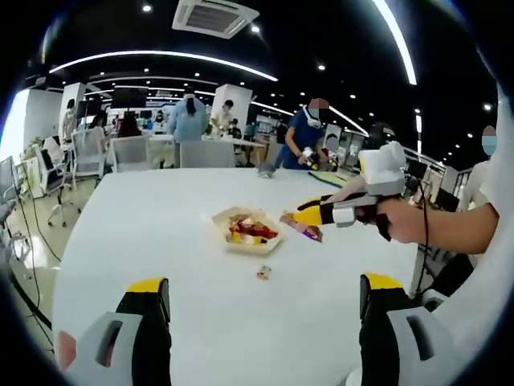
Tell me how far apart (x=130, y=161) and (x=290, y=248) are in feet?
5.824

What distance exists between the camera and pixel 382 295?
0.219 feet

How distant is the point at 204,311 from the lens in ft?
0.789

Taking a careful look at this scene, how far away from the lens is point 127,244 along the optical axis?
319 mm

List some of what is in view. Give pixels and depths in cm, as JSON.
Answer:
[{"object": "tray", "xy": [229, 241], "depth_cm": 42.3}, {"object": "held packet", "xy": [304, 228], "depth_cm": 27.1}, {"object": "worktop", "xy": [136, 233], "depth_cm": 36.6}]

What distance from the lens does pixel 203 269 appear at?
334 mm

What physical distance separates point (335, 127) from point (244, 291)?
6338mm

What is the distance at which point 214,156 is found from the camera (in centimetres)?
119.6

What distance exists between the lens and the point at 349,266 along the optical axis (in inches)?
16.34

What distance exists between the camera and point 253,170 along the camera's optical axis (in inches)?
46.93

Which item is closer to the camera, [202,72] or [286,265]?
[286,265]

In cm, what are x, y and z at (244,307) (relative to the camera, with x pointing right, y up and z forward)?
(-3.1, -19.9, 26.6)

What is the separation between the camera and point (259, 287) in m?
0.319

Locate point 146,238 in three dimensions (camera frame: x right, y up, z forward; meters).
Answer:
(-0.300, -0.103, 0.365)

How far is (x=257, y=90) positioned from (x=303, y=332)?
6.479 m

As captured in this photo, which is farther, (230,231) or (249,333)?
(230,231)

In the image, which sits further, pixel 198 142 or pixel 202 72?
pixel 202 72

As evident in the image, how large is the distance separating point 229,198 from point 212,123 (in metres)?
3.035
